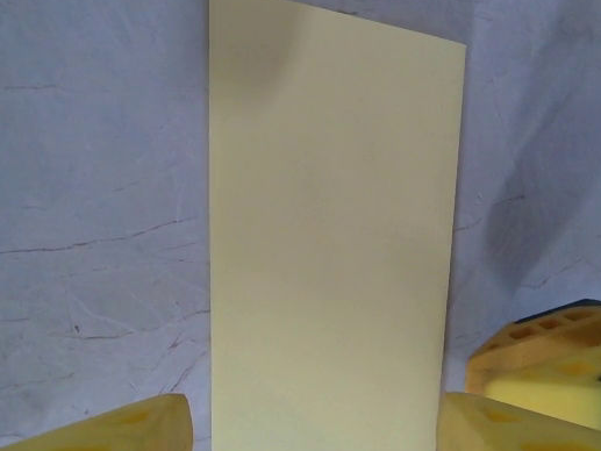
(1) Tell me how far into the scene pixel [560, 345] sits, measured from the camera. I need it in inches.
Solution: 7 in.
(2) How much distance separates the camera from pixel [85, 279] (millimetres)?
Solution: 106 mm.
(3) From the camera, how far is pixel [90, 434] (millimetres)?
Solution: 72 mm.
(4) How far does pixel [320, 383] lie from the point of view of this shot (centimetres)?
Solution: 15 cm.
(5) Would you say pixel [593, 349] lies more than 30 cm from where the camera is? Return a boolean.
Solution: False
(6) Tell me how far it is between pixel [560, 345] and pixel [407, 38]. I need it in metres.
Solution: 0.13 m.
